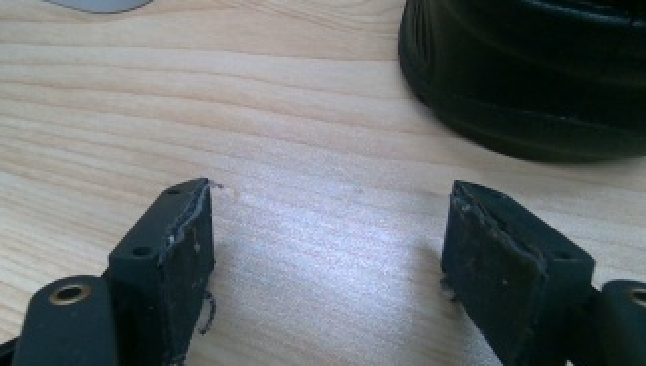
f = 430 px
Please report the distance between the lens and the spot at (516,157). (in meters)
About 0.129 m
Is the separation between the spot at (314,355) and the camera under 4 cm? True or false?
False
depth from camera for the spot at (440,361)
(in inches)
About 3.9 in
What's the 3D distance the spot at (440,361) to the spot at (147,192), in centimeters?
About 8.6 cm
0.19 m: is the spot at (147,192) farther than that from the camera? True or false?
False
